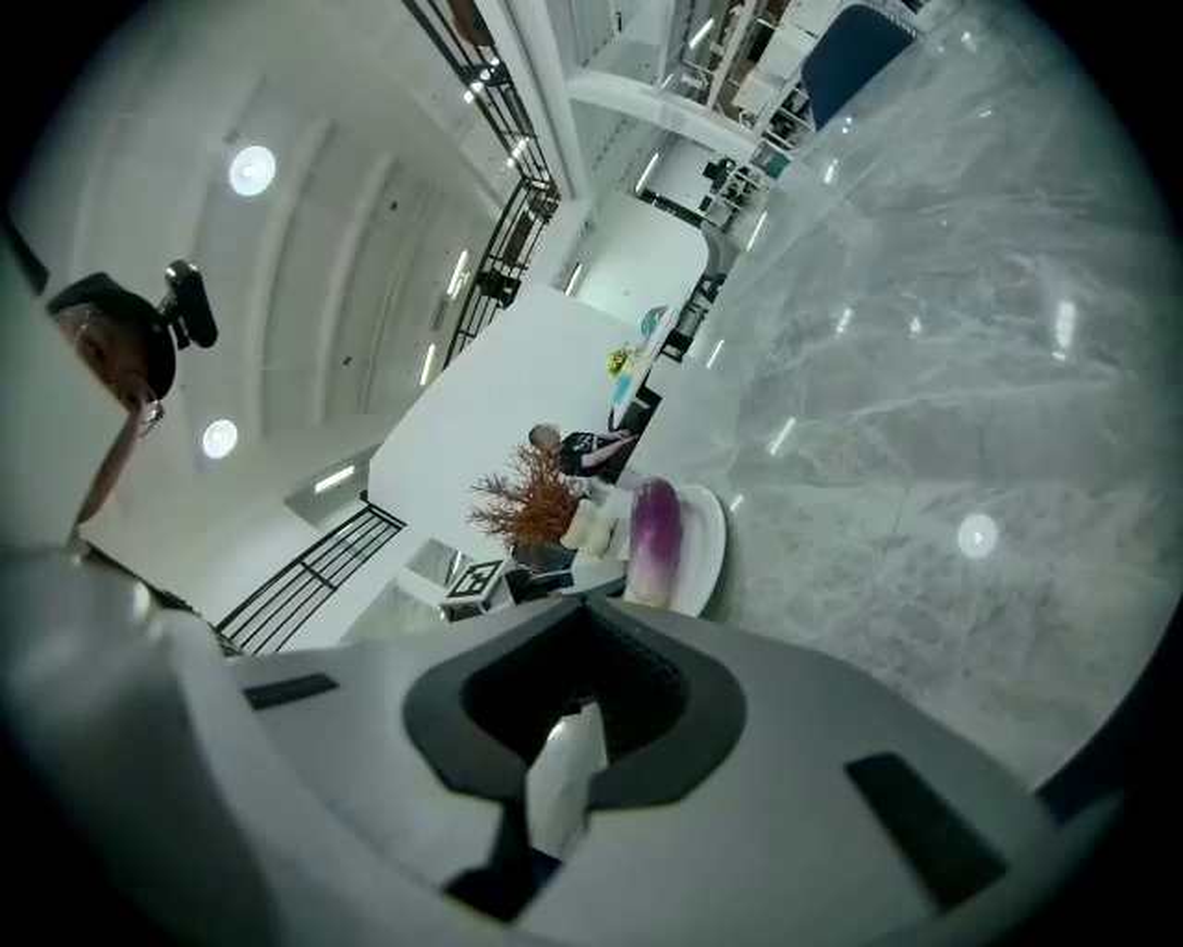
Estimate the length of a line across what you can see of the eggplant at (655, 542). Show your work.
Real span ~ 5.0 cm
Opposite edges: (628, 540), (680, 545)
Span in pixels = sqrt((680 - 628)**2 + (545 - 540)**2) = 52 px
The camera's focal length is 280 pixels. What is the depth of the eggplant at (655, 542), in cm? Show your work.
Depth = focal length * real span / span in pixels = 280 * 5.0 / 52 = 26.9 cm
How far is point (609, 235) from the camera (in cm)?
483.3
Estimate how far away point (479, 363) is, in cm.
328.8
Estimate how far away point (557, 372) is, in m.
3.22
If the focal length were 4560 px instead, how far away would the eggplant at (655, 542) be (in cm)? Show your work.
Depth = focal length * real span / span in pixels = 4560 * 5.0 / 52 = 438.5 cm
